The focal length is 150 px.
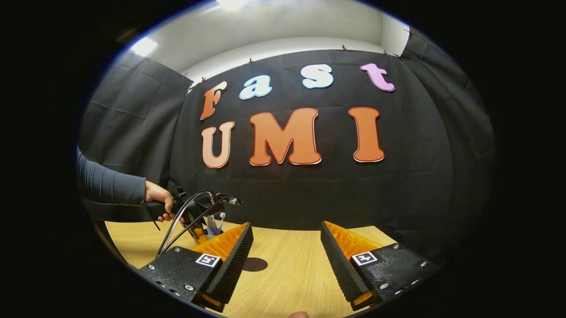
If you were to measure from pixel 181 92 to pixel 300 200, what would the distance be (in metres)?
1.50

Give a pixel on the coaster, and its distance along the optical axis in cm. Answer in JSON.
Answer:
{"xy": [256, 264], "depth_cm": 33.7}

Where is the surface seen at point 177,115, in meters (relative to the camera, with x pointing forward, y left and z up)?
(0.962, 0.997, 0.495)

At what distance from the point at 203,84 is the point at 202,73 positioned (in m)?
0.28

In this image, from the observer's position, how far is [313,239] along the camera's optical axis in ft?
1.76

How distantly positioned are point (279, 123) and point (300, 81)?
1.094 ft

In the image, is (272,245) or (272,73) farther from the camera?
(272,73)

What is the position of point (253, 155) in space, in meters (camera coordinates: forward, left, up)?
(0.741, 0.168, 0.041)

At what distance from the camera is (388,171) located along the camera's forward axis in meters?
0.52

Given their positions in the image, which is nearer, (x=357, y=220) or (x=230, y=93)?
(x=357, y=220)

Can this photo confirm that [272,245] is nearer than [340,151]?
Yes

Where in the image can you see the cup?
(208, 236)

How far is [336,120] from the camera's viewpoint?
2.015 feet

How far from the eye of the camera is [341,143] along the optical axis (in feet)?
1.96

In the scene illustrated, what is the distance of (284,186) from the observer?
2.241ft

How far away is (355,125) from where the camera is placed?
0.58m

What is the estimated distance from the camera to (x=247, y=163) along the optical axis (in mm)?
756

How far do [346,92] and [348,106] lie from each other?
0.325 feet

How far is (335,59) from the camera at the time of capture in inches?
25.70
